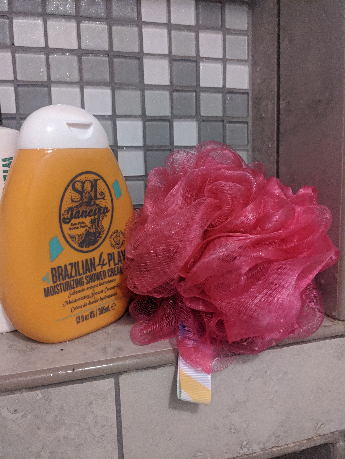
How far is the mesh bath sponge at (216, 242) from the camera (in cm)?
24.0
